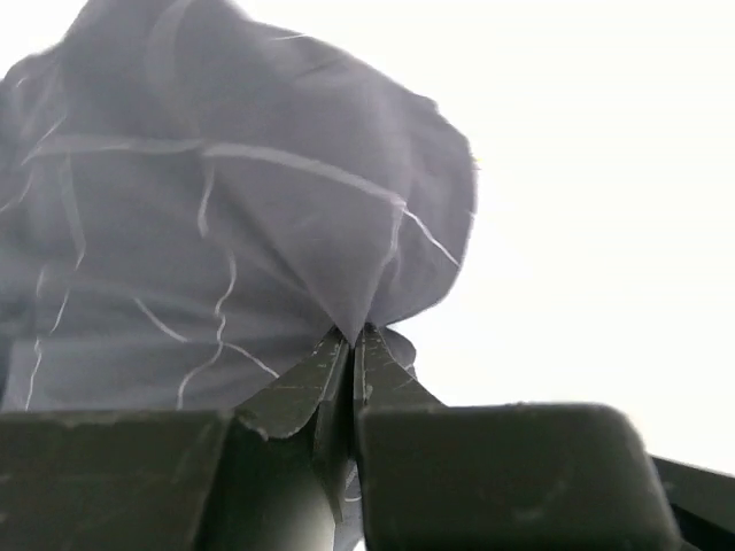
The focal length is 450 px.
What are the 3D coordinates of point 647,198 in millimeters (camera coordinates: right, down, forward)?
(174, -52, 277)

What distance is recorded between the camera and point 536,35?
272 millimetres

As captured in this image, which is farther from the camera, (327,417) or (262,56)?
(262,56)

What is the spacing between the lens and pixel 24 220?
235mm

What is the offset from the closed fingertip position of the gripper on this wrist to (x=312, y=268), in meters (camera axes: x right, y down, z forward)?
(-0.019, -0.022, 0.054)

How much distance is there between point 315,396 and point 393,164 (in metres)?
0.16

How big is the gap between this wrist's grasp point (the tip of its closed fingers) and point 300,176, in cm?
10.3

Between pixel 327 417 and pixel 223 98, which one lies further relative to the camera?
pixel 223 98

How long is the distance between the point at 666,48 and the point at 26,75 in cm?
36.4

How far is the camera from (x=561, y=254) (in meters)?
0.29

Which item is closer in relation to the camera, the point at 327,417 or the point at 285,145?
the point at 327,417

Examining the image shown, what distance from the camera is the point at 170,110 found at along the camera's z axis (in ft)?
0.76

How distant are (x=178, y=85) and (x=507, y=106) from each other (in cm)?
19.2

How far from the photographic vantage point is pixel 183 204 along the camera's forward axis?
22.9cm

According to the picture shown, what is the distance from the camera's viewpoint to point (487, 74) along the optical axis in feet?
0.92

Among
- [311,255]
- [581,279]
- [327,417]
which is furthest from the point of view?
[581,279]

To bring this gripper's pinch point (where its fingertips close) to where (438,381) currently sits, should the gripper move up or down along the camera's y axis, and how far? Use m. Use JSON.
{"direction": "down", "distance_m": 0.051}

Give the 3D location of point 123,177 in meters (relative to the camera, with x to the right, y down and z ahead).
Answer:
(-0.127, -0.053, 0.231)

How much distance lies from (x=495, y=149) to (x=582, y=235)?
0.08 m

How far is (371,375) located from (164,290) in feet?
0.56

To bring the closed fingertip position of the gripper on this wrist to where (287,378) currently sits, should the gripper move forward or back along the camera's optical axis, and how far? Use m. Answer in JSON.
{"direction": "back", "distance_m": 0.055}

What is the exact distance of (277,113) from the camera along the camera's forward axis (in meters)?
0.23

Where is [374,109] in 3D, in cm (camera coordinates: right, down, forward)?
(0.3, -8.6, 22.6)

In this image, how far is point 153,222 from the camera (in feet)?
0.75

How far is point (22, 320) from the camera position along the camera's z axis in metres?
0.23

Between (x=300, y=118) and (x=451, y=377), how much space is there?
185 millimetres

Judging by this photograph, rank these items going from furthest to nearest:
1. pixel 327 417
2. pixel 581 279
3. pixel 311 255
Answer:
1. pixel 581 279
2. pixel 311 255
3. pixel 327 417
